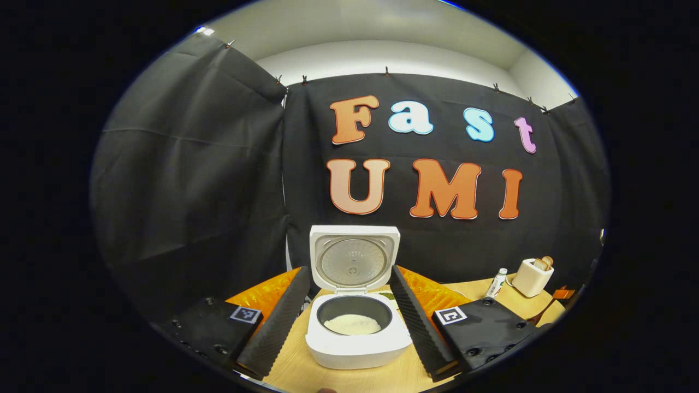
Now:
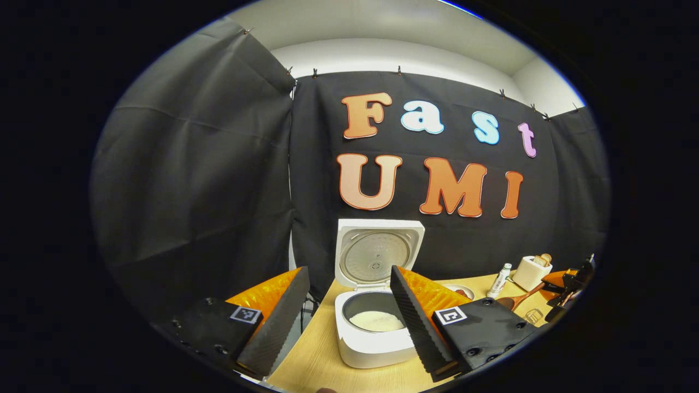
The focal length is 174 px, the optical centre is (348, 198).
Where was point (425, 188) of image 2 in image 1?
[415, 191]
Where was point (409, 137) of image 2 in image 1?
[398, 139]
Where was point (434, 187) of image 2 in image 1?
[425, 189]
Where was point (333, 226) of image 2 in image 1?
hidden
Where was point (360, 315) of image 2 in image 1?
[337, 319]
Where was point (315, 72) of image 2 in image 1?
[305, 79]
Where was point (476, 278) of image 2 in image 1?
[472, 282]
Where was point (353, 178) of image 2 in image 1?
[342, 183]
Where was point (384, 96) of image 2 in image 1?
[371, 99]
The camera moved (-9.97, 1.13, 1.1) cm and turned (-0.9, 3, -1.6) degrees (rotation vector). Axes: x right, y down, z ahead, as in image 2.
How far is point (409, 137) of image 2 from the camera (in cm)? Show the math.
In image 1: (398, 139)
Lens distortion: too large to triangulate
Depth by eye ≈ 81.9 cm
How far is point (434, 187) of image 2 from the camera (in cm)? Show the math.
In image 1: (425, 189)
Lens distortion: too large to triangulate
Depth by eye ≈ 79.0 cm
